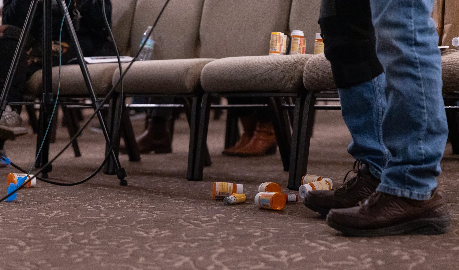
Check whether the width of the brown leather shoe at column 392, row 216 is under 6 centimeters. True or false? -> false
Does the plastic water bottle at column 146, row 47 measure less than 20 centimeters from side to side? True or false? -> true
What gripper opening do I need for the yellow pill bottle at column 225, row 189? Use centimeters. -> 5
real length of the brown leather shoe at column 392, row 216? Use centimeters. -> 31
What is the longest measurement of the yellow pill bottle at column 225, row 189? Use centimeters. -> 10
